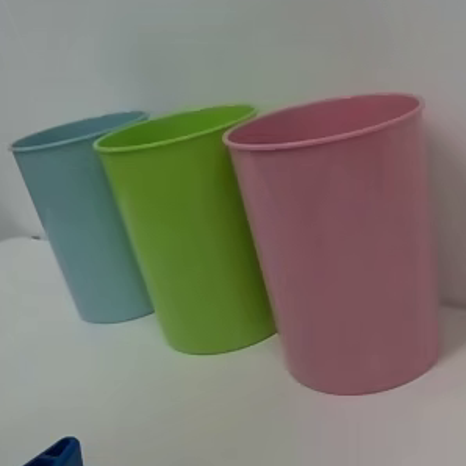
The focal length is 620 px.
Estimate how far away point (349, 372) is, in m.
0.51
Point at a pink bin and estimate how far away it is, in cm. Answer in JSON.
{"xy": [340, 219], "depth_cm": 45.6}
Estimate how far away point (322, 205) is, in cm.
45.2
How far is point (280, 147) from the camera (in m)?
0.43
